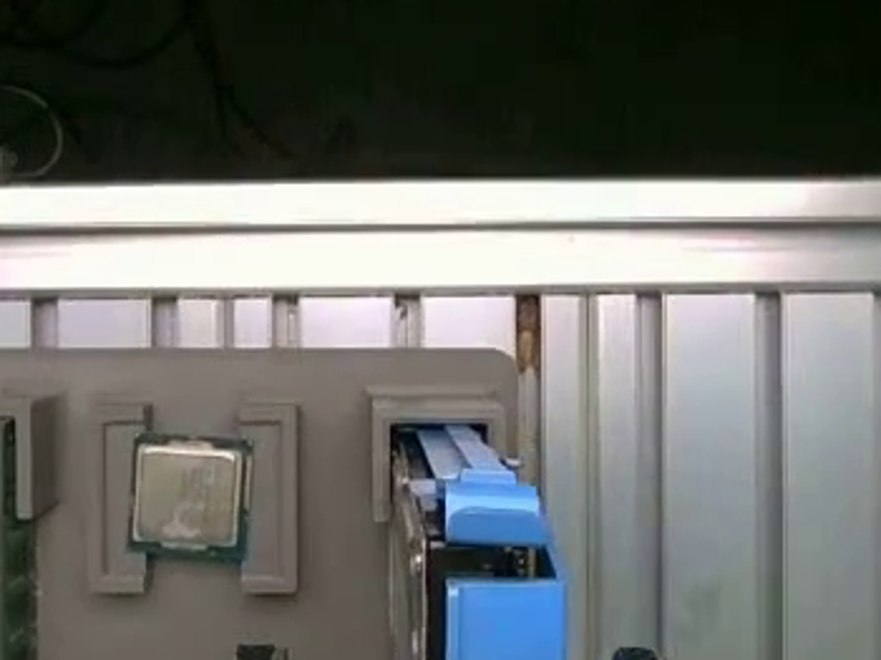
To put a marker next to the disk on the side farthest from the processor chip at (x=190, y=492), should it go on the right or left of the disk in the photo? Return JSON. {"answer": "right"}
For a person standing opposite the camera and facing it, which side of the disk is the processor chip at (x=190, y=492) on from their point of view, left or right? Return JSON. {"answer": "right"}
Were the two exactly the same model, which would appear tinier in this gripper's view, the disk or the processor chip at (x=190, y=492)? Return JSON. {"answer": "the processor chip"}
